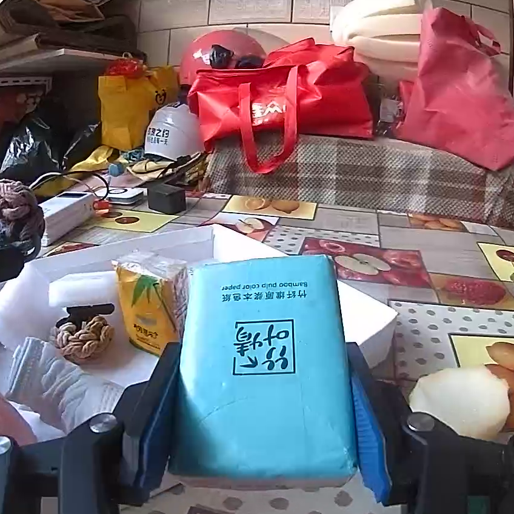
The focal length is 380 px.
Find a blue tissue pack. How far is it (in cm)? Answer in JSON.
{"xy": [264, 414], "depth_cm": 9.1}
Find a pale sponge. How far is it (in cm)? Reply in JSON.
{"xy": [466, 397], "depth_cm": 19.8}
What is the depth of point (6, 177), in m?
0.947
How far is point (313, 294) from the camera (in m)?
0.115
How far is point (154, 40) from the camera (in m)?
1.098
